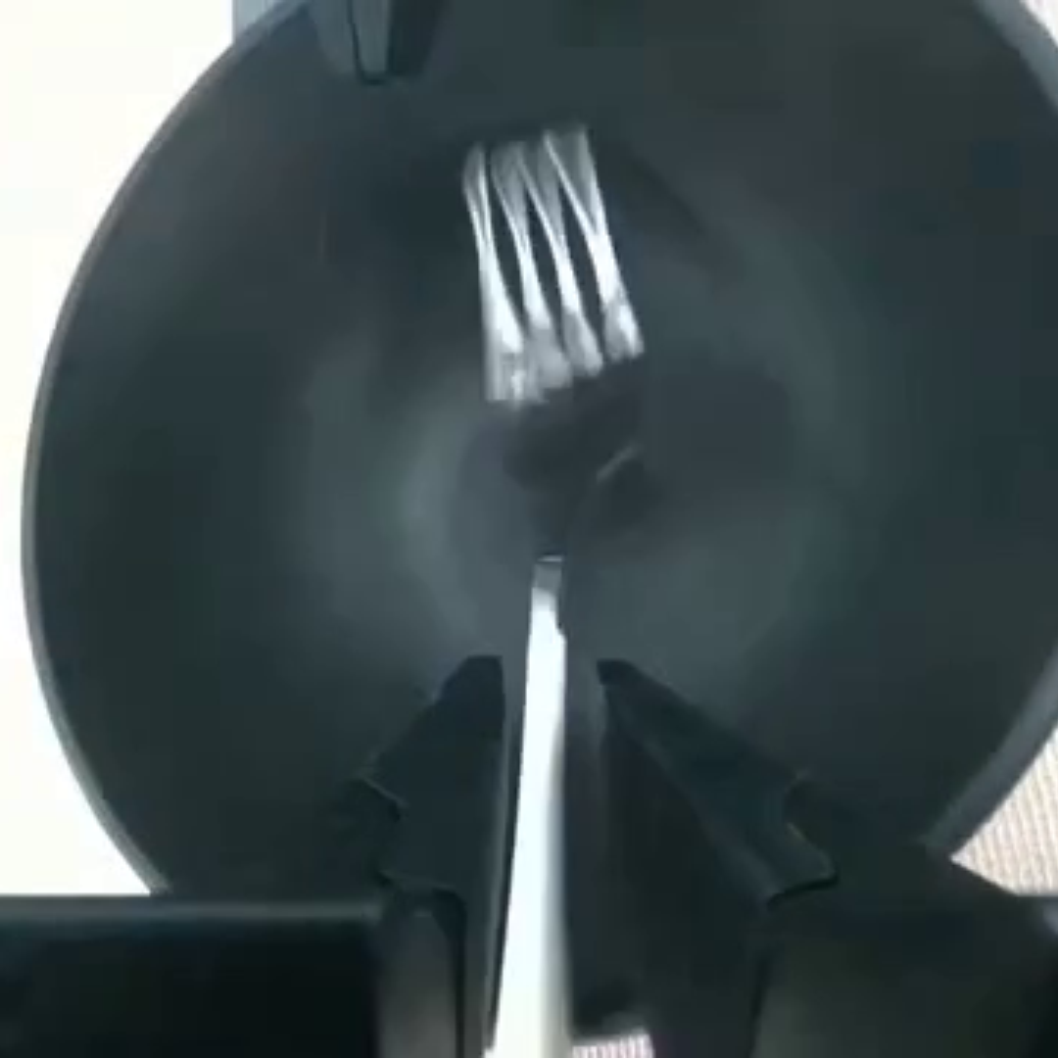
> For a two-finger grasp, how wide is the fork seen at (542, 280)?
2.5 centimetres or so.
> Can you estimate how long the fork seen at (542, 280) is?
About 4.5 centimetres, I think.
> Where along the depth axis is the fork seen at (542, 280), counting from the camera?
Approximately 17.4 centimetres.
